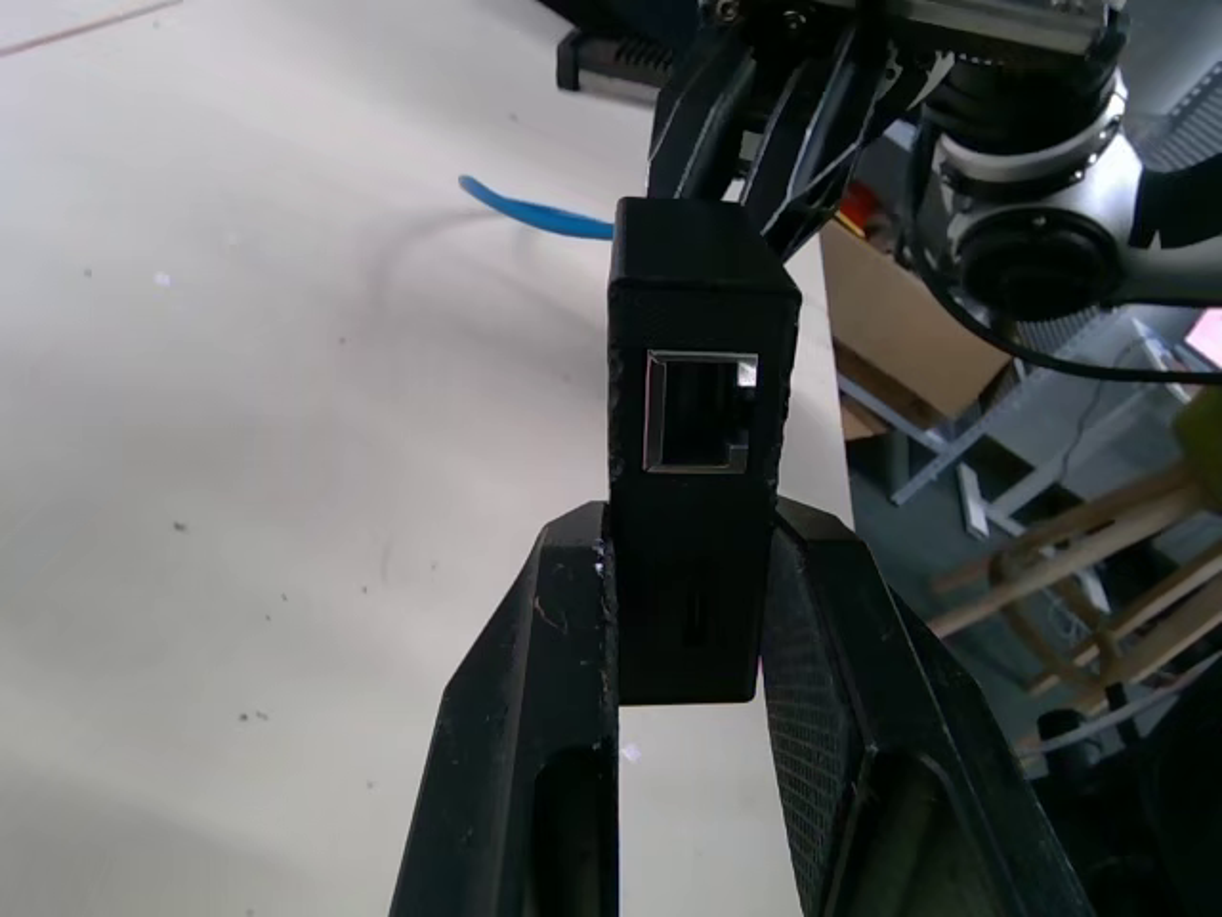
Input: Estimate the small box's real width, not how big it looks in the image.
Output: 2.0 centimetres
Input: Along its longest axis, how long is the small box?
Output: 6.9 centimetres
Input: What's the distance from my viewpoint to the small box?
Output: 8.9 centimetres
